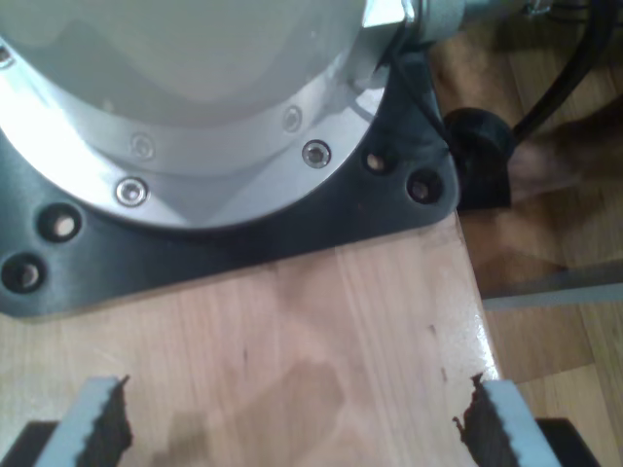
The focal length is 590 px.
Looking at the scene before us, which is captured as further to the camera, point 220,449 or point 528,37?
point 528,37

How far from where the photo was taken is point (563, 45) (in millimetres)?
1103

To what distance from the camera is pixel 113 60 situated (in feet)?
0.362

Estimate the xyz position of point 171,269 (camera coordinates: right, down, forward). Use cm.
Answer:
(-4.2, 1.0, 17.7)

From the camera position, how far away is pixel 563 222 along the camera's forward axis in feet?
3.429

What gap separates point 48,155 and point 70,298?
0.134 feet

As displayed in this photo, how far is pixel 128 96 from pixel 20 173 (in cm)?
7.0

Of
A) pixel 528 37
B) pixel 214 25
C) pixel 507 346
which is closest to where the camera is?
pixel 214 25

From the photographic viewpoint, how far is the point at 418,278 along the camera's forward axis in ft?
0.631

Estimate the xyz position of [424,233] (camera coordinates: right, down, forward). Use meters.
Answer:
(0.037, -0.002, 0.195)

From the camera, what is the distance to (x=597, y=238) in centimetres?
105.2

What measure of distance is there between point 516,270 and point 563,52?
42.2 cm

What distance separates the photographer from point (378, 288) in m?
0.190

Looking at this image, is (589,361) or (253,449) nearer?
(253,449)

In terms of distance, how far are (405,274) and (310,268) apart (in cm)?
3.1

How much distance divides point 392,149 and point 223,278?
0.225 ft

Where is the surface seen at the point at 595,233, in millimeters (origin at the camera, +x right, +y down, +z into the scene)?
(497, -7, 1052)

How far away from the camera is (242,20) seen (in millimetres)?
106

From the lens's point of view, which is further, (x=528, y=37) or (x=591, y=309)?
(x=528, y=37)

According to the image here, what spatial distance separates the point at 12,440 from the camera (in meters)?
0.168

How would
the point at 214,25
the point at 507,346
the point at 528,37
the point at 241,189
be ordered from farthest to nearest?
the point at 528,37 > the point at 507,346 > the point at 241,189 > the point at 214,25

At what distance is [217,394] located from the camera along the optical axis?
0.584 ft

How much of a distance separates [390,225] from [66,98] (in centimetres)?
10.1
